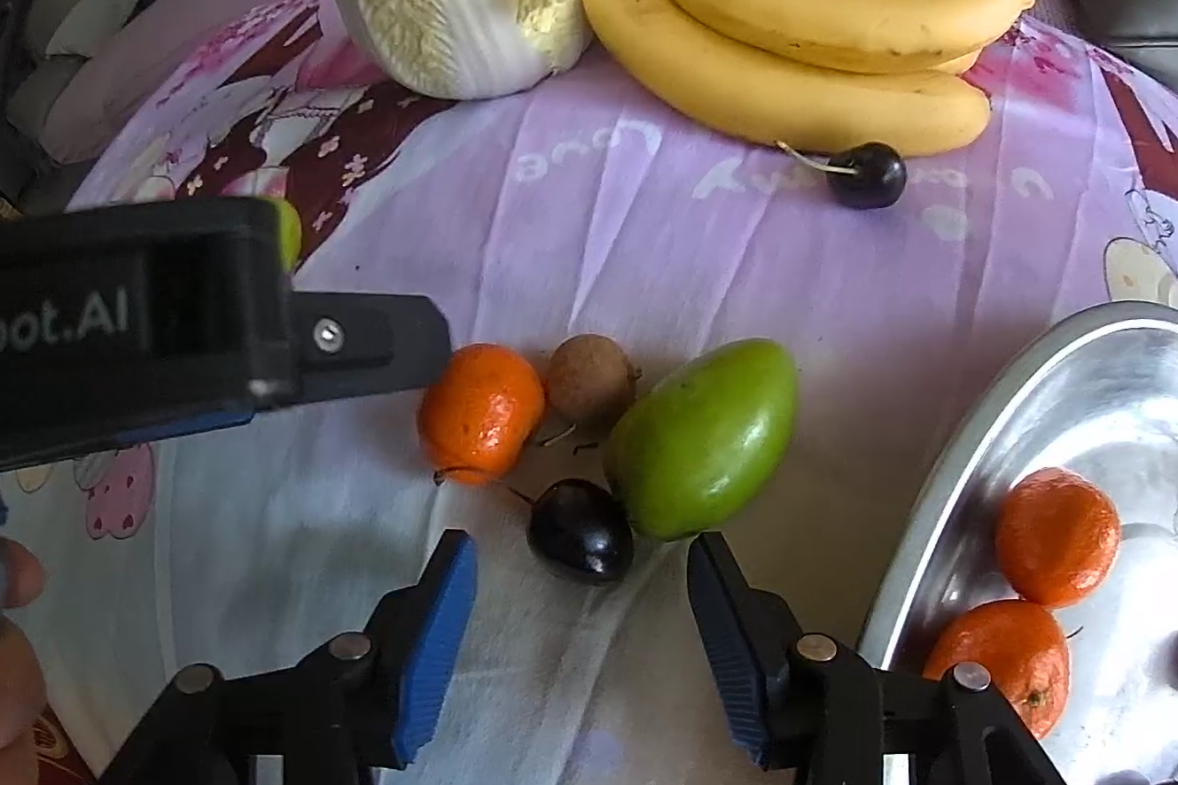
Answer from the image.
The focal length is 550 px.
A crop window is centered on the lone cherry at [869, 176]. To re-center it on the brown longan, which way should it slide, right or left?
left

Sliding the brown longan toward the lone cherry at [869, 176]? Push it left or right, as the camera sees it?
right

